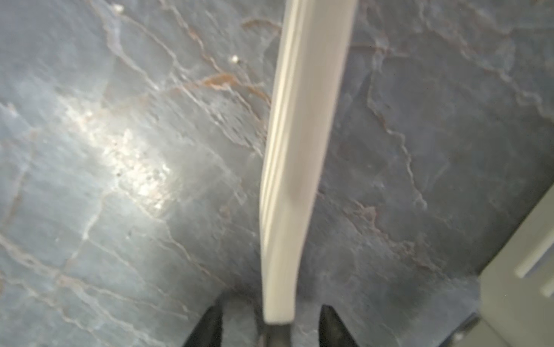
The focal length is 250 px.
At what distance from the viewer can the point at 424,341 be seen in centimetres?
11.8

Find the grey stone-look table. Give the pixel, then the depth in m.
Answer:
(60, 134), 0.075 m

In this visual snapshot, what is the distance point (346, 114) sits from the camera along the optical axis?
88 millimetres

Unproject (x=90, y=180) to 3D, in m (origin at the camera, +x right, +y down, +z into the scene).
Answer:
(-0.059, 0.002, 0.079)

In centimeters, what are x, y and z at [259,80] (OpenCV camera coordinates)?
(-0.6, -2.7, 8.1)

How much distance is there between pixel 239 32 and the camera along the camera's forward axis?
3.01 inches

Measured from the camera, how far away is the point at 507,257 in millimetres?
109

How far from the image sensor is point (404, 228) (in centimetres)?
10.2

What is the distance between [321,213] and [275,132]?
0.112 feet

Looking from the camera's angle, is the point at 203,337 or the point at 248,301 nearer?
the point at 203,337

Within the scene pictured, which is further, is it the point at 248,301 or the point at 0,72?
the point at 248,301

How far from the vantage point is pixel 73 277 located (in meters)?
0.09

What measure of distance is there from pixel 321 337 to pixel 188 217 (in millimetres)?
58

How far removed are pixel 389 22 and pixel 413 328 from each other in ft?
0.39

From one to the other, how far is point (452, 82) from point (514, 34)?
26mm

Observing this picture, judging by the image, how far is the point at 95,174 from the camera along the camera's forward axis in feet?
0.26

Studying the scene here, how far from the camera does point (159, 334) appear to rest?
9.5cm
